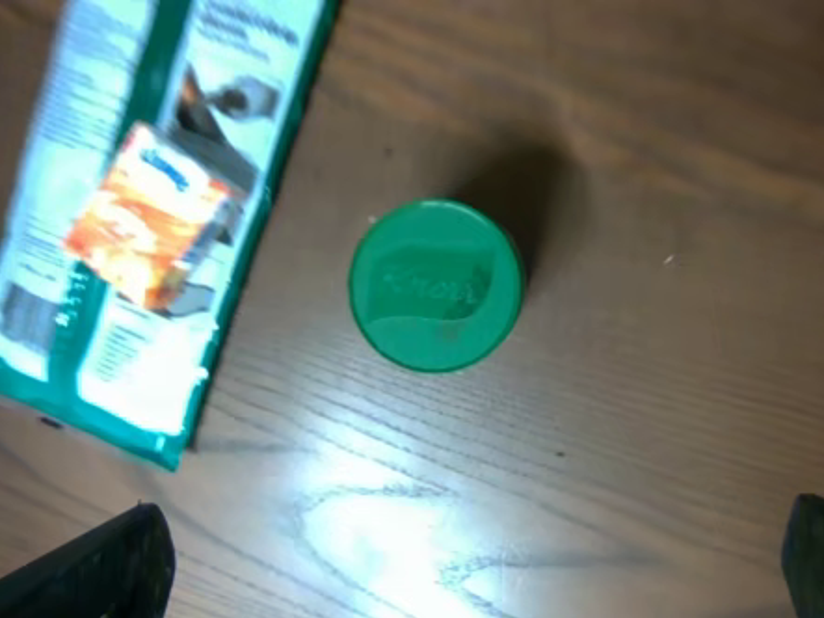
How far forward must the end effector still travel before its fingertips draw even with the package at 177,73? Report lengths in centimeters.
Measured along the approach axis, the fingertips are short of the package at 177,73 by 25.1 cm.

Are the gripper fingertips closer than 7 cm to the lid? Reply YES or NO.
NO

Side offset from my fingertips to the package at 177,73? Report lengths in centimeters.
Centering the tool tip on the package at 177,73 calls for a sideways translation of 14.6 cm to the left.

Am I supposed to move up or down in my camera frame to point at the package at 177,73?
In the camera picture, the jaws need to travel toward the package at 177,73 by going up.

